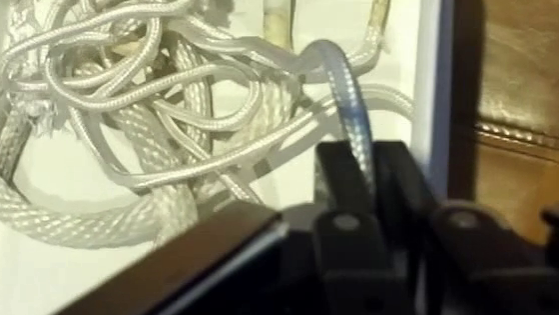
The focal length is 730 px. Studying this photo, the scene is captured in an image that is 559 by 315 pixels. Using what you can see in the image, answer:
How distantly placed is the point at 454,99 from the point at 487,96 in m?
0.015

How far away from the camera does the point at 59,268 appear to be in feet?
1.225

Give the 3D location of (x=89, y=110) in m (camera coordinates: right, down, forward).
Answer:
(-0.091, -0.023, 0.345)

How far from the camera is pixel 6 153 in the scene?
14.93 inches

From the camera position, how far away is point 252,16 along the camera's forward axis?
1.164 feet

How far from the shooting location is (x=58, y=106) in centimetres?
36.7

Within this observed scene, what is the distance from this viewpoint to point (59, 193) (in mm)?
377

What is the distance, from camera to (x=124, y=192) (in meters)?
0.363

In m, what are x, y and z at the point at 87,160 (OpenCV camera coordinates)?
(-0.098, 0.001, 0.370)

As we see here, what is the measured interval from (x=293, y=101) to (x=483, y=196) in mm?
104

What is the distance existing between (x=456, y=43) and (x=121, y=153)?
0.174 metres

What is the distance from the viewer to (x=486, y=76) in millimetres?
359

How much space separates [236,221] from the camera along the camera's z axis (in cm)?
12.9

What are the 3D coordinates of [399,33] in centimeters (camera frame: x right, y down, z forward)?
(5.4, -5.7, 33.3)

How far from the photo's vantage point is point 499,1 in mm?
356
